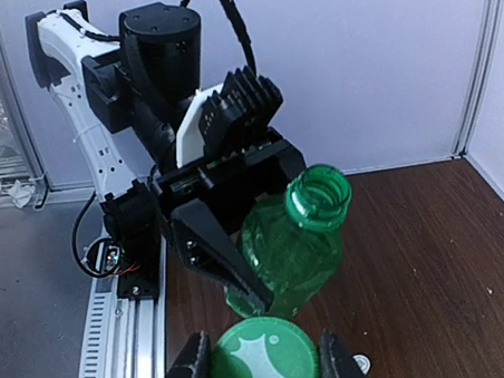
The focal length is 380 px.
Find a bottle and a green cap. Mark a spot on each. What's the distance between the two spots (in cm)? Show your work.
Bottle: pixel (290, 239), depth ≈ 19.1 cm
Green cap: pixel (265, 361), depth ≈ 8.3 cm
Difference in the image plane ≈ 1.6 cm
Depth difference = 19.1 - 8.3 = 10.8 cm
Distance = √(difference in the image plane² + depth difference²) = √(1.6² + 10.8²) = 10.9 cm
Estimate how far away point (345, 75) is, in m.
0.73
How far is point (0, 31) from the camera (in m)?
0.56
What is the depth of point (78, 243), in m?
0.65
